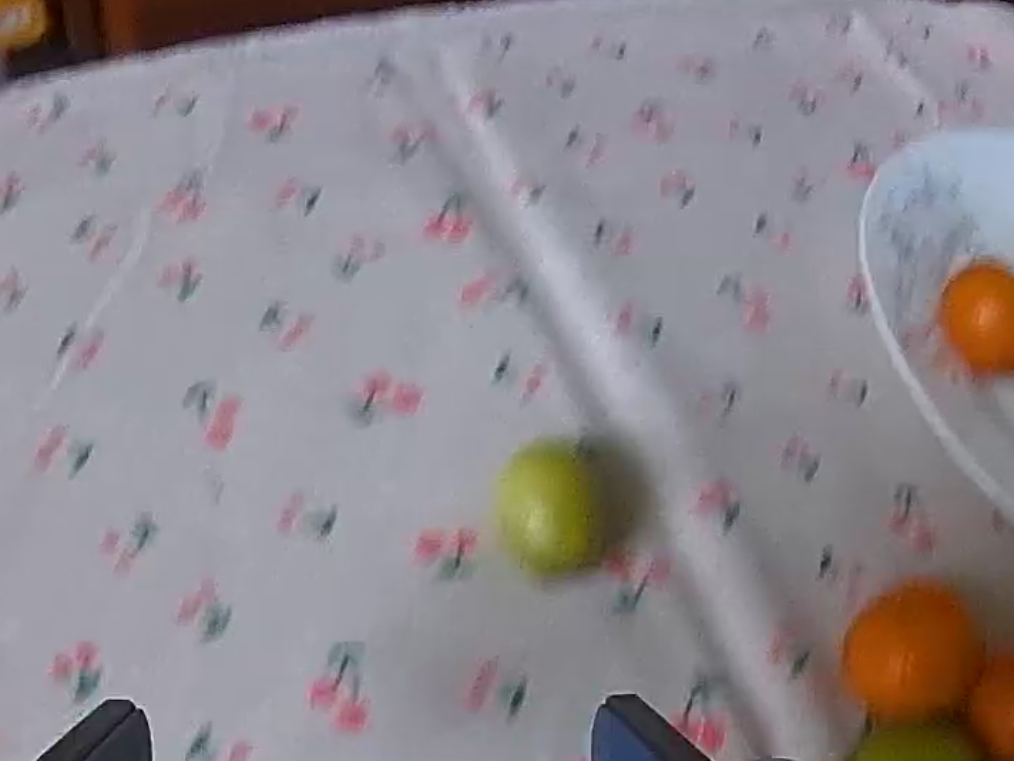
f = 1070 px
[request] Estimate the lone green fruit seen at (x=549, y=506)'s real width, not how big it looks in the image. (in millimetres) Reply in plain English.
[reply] About 24 mm, judging by the image.
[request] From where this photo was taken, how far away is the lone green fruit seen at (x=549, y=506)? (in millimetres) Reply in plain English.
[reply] Approximately 231 mm.
